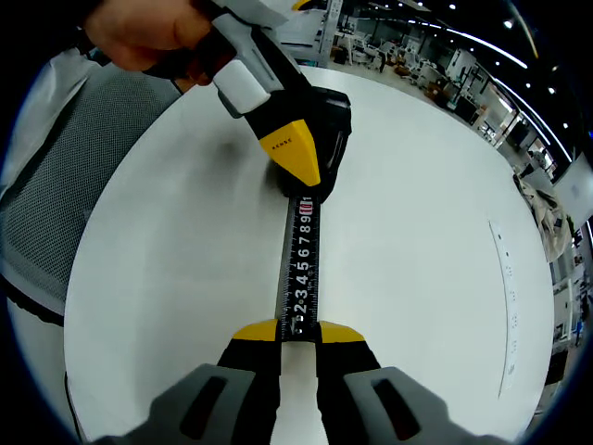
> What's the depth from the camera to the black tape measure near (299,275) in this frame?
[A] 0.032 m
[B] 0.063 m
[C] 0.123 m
C
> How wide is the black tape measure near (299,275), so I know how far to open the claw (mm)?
22 mm
